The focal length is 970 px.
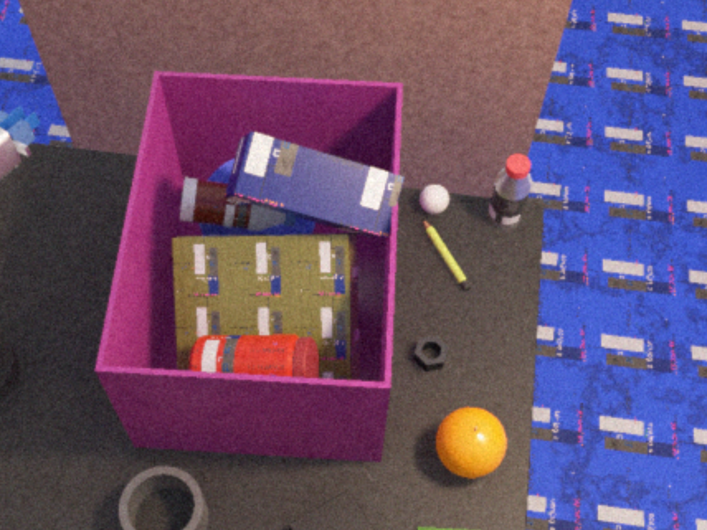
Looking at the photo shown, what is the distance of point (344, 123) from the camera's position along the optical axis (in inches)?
48.50

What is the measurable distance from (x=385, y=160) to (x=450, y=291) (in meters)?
0.193

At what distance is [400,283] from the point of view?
1284 mm

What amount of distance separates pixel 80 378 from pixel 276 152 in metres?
0.403

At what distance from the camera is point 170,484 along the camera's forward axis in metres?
1.123

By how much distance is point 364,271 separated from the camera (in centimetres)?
128.8

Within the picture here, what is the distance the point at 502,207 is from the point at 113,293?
0.537 meters

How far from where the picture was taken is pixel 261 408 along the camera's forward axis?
40.57 inches

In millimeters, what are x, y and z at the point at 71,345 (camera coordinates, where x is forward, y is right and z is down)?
(1227, -361, 104)

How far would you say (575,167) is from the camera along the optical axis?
2.206 metres

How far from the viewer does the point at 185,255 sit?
1.131m

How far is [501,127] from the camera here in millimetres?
1696

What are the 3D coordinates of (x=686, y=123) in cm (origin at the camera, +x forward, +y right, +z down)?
(227.7, 77.1, -32.8)
